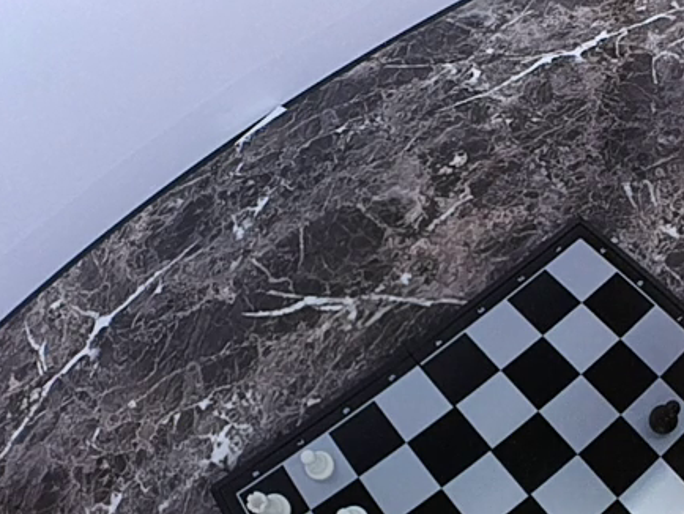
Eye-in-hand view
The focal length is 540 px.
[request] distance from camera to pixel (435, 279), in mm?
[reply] 345 millimeters
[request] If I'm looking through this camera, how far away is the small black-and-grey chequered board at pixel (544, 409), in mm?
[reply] 261 millimeters
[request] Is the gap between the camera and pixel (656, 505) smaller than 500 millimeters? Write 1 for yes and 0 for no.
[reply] 1
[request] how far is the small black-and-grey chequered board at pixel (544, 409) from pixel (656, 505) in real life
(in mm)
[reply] 79 millimeters
